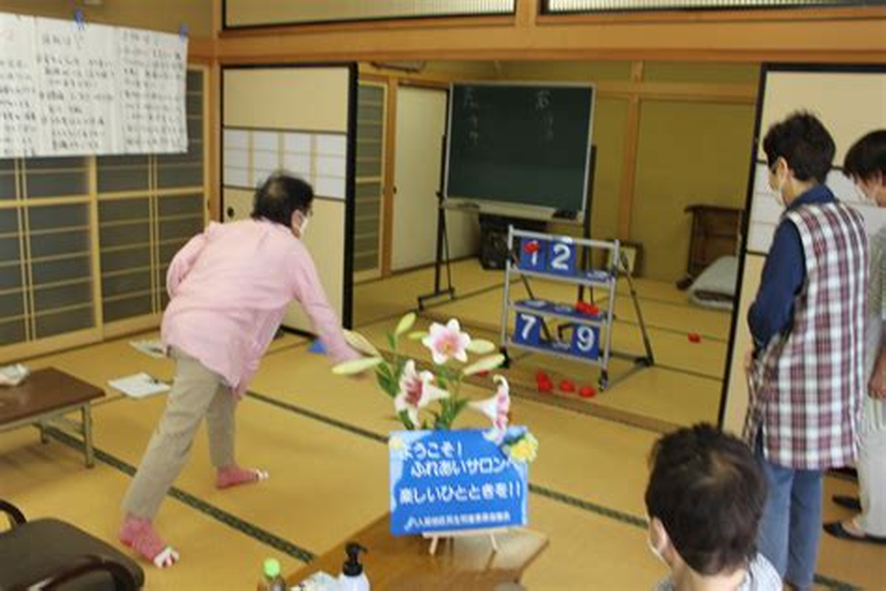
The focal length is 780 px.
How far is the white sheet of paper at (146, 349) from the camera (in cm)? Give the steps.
Edges: (129, 342), (166, 356)
Physical size ~ 23.6 cm
Size in the image = sqrt((166 - 129)**2 + (356 - 342)**2) = 40 px
Distance = focal length * physical size / size in the image = 780 * 23.6 / 40 = 460.2 cm
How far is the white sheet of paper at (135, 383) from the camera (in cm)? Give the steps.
Edges: (108, 382), (169, 388)
Physical size ~ 31.5 cm
Size in the image = sqrt((169 - 108)**2 + (388 - 382)**2) = 61 px
Distance = focal length * physical size / size in the image = 780 * 31.5 / 61 = 402.8 cm
